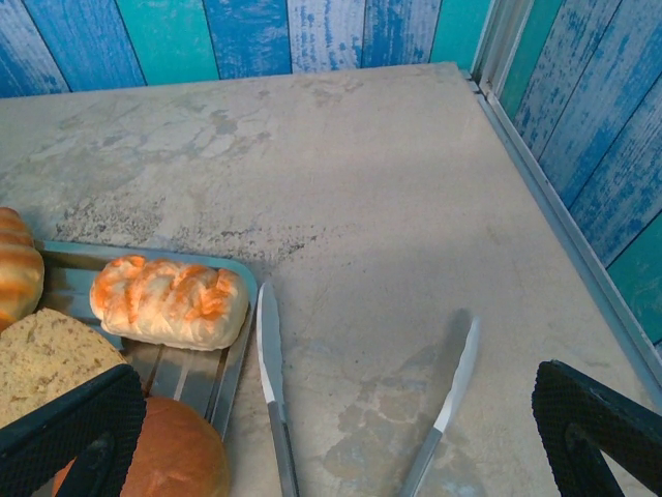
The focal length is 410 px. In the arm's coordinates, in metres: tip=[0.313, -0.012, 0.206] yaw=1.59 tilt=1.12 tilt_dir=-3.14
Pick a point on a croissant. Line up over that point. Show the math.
Croissant: at (161, 300)
Going straight down, the gripper lands at: (331, 484)
Offset right in the image ≈ -0.118 m
Offset up in the image ≈ 0.105 m
Image right, in the arm's axes = (cos(yaw), sin(yaw)) = (cos(1.59), sin(1.59)) = (-0.019, 1.000)
Image up, in the arm's axes = (-sin(yaw), cos(yaw)) = (-1.000, -0.019)
Move = offset right * image right + offset up * image up = -0.118 * (-0.019, 1.000) + 0.105 * (-1.000, -0.019) = (-0.103, -0.120) m
Target = tip + move = (0.313, -0.012) + (-0.103, -0.120) = (0.210, -0.132) m
Length of the move = sqrt((-0.103)^2 + (-0.120)^2) = 0.158 m
Already lined up (within 0.02 m)? 0.158 >= 0.02, so no
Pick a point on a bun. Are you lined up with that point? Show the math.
Bun: at (180, 460)
Going straight down, the gripper lands at: (331, 484)
Offset right in the image ≈ -0.083 m
Offset up in the image ≈ 0.006 m
Image right, in the arm's axes = (cos(yaw), sin(yaw)) = (cos(1.59), sin(1.59)) = (-0.019, 1.000)
Image up, in the arm's axes = (-sin(yaw), cos(yaw)) = (-1.000, -0.019)
Move = offset right * image right + offset up * image up = -0.083 * (-0.019, 1.000) + 0.006 * (-1.000, -0.019) = (-0.004, -0.083) m
Target = tip + move = (0.313, -0.012) + (-0.004, -0.083) = (0.309, -0.095) m
Length of the move = sqrt((-0.004)^2 + (-0.083)^2) = 0.083 m
Lined up (within 0.02 m)? 0.083 >= 0.02, so no
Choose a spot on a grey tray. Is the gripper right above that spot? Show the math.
Grey tray: at (199, 378)
Going straight down, the gripper lands at: (331, 484)
Offset right in the image ≈ -0.098 m
Offset up in the image ≈ 0.067 m
Image right, in the arm's axes = (cos(yaw), sin(yaw)) = (cos(1.59), sin(1.59)) = (-0.019, 1.000)
Image up, in the arm's axes = (-sin(yaw), cos(yaw)) = (-1.000, -0.019)
Move = offset right * image right + offset up * image up = -0.098 * (-0.019, 1.000) + 0.067 * (-1.000, -0.019) = (-0.065, -0.099) m
Target = tip + move = (0.313, -0.012) + (-0.065, -0.099) = (0.248, -0.111) m
Length of the move = sqrt((-0.065)^2 + (-0.099)^2) = 0.118 m
Lined up (within 0.02 m)? 0.118 >= 0.02, so no
